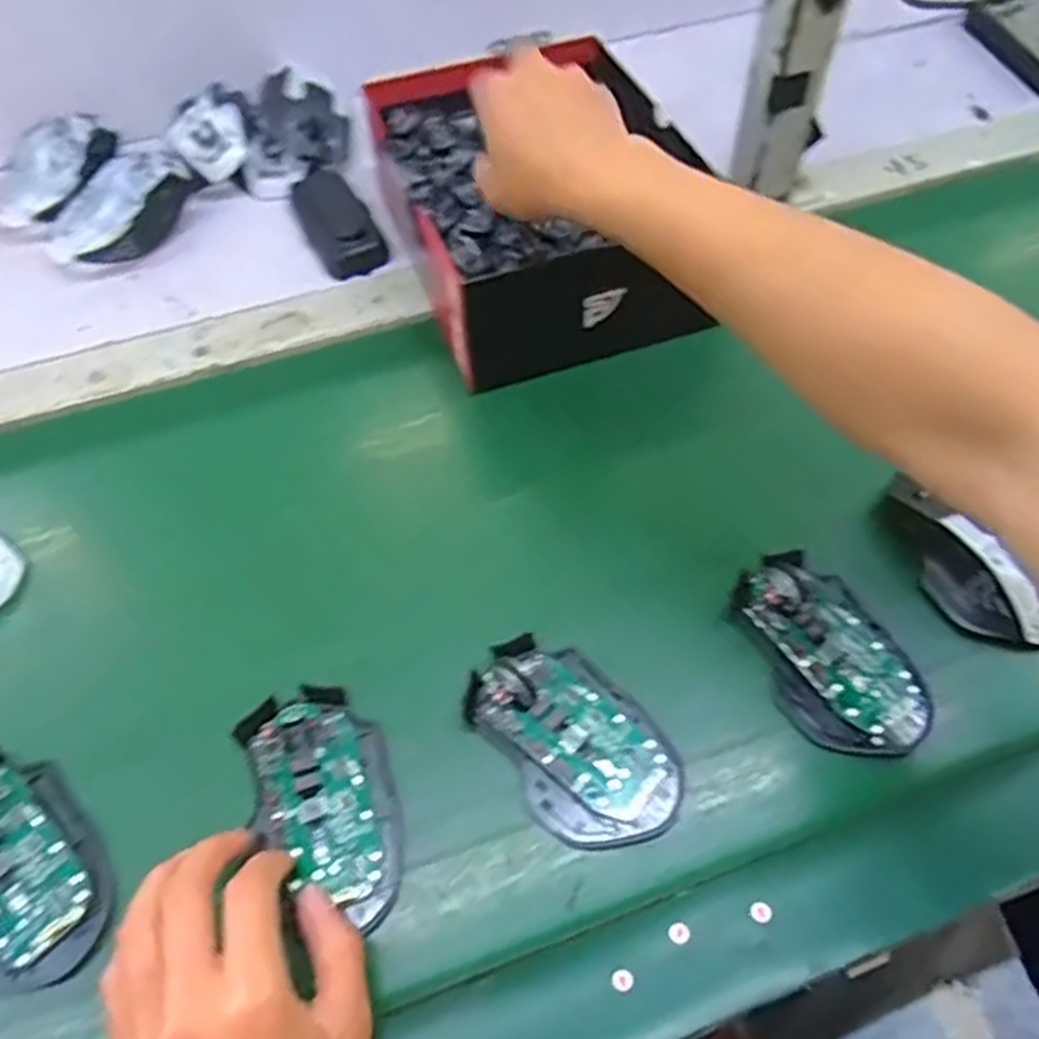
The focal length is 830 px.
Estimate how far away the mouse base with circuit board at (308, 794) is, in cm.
39.5
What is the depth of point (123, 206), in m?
0.617
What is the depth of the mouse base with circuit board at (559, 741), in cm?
41.0
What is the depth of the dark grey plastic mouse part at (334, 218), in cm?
64.1
